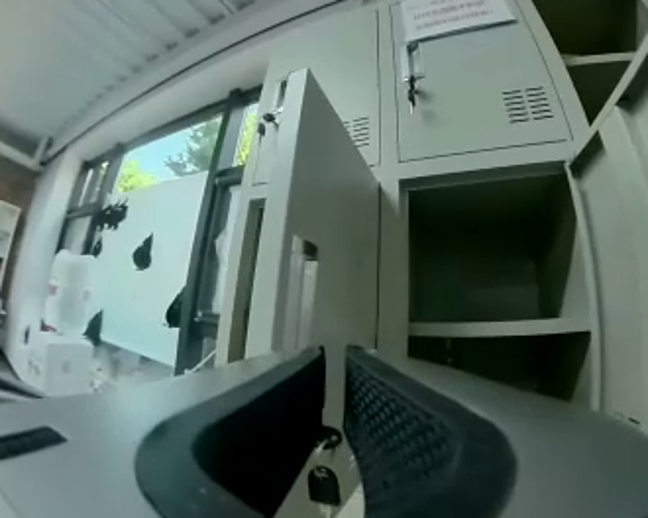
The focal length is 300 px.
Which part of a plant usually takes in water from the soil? The roots
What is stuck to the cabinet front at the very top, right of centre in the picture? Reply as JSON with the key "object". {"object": "paper sign"}
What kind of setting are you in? Indoors, by lockers and a window
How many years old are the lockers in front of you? I can't tell the lockers' age from this photo.
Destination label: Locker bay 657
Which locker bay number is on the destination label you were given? The destination label says locker bay 657.
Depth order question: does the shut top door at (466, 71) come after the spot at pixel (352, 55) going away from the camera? No
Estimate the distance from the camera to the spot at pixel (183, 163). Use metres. 2.022
